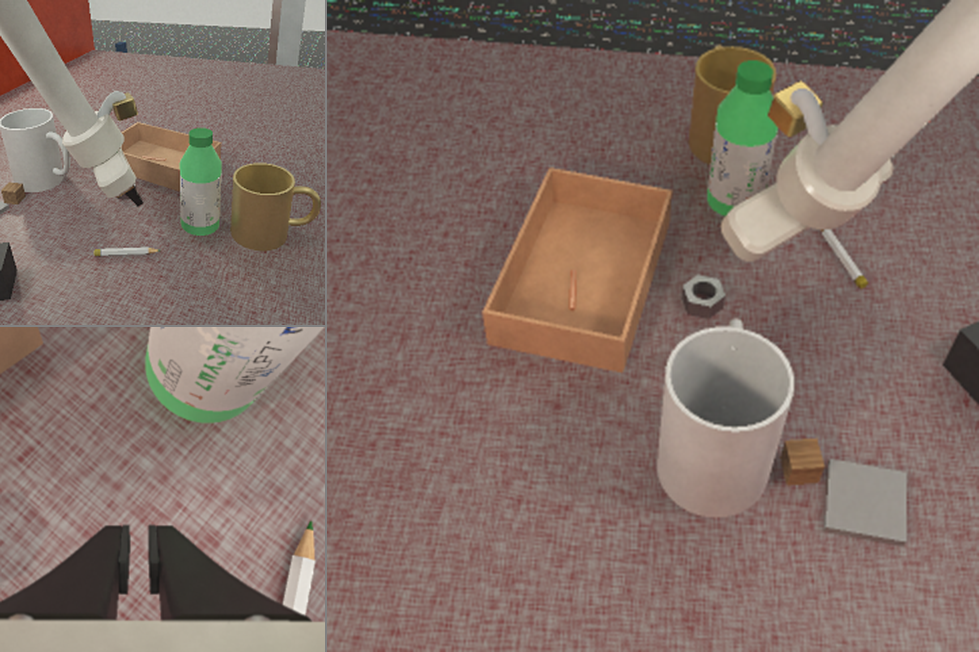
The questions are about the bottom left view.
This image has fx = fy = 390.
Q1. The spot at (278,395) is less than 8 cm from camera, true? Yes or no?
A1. No

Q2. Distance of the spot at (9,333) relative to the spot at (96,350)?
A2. Just about 3.9 cm.

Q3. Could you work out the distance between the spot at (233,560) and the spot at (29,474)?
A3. I'd say 9.2 cm.

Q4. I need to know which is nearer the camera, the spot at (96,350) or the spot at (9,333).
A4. Looks like the spot at (9,333).

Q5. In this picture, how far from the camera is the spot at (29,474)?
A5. 15.8 cm from the camera.

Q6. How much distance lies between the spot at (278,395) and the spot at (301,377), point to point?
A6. Best guess: 1.5 cm.

